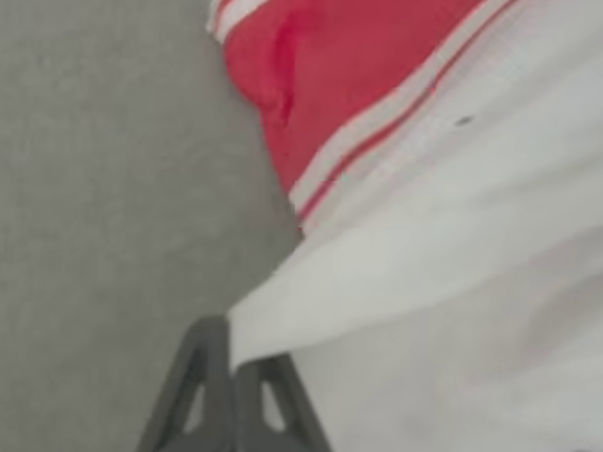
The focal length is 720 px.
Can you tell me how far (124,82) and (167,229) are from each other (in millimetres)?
68

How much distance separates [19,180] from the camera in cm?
26.2

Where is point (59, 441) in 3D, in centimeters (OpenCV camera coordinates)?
(-7.6, 6.7, 21.8)

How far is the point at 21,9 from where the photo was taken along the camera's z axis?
0.300m

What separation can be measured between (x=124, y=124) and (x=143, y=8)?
2.20 inches

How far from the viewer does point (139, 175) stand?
0.252 metres

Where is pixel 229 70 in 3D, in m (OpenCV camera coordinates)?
(-0.027, -0.057, 0.261)

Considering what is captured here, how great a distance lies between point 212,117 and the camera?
257 mm

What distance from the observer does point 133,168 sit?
254 mm

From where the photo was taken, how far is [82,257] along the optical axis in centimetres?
24.3

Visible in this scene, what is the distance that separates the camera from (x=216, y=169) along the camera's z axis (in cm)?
24.7

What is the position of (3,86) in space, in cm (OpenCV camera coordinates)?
(-12.2, -5.7, 28.4)

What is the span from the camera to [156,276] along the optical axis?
0.235m

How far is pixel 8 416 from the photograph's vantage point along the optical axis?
0.224 meters
